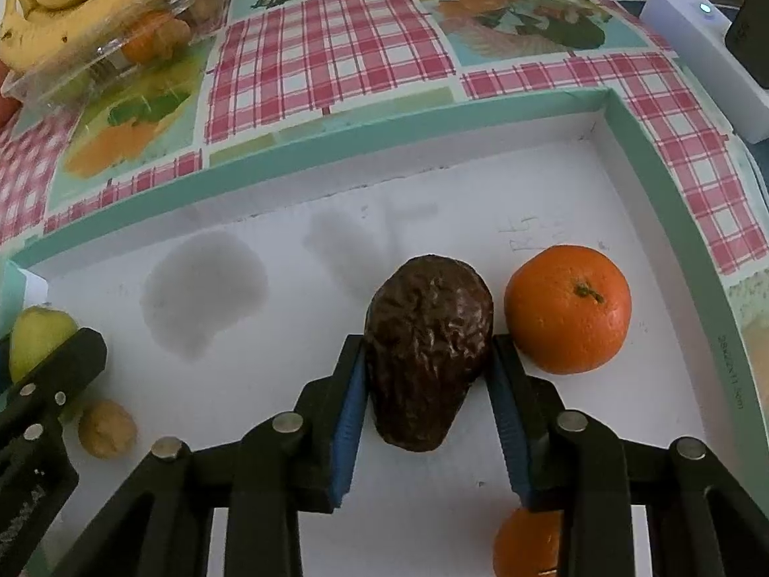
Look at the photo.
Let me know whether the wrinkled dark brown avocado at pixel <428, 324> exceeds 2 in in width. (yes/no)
No
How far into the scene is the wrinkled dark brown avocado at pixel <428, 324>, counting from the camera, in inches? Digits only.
3.9
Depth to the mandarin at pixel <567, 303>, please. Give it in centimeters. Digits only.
10.3
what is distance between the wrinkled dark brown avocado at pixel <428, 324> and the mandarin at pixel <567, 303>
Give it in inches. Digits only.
1.5
